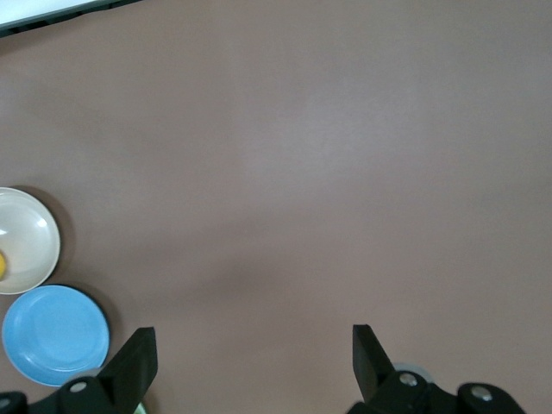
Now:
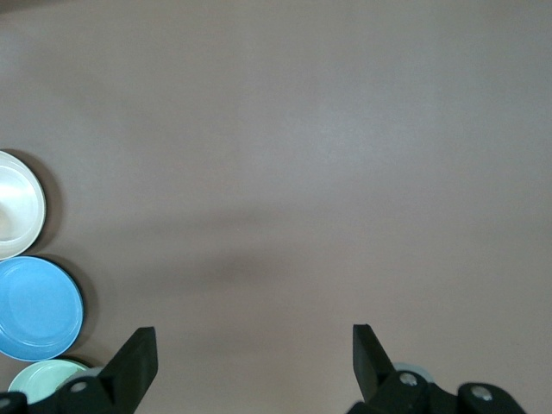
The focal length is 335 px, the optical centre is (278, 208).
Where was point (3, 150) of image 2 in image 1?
[11, 187]
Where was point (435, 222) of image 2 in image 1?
[431, 198]
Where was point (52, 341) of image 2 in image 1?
[82, 364]
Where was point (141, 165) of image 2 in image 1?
[145, 182]
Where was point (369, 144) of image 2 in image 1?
[358, 133]
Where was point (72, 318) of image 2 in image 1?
[98, 340]
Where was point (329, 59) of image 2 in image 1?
[310, 58]
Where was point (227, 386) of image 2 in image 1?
[256, 384]
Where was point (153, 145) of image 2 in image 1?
[154, 162]
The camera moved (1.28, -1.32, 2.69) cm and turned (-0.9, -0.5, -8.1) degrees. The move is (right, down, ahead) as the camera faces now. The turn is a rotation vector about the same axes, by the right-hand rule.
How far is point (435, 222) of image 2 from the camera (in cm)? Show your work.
Same point in image 1: (431, 198)
Lens distortion: small
With the camera's turn undone = (431, 198) rotated by (0.9, 0.5, 8.1) degrees = (435, 215)
Shift in y = 215 - 222 = -7 px, too small to triangulate
Estimated depth: about 58.5 cm
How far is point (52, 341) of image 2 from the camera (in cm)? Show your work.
Same point in image 1: (82, 364)
Lens distortion: small
With the camera's turn undone = (82, 364) rotated by (0.9, 0.5, 8.1) degrees = (68, 328)
Shift in x = 68 - 52 = 16 px
Pixels from centre = 68 - 278 = -210 px
Depth = (focal length * move right - pixels from centre * move ahead) / shift = (335 * 1.28 - (-210) * 2.69) / 16 = (428.8 - (-564.9)) / 16 = 993.7 / 16 = 62.1 cm
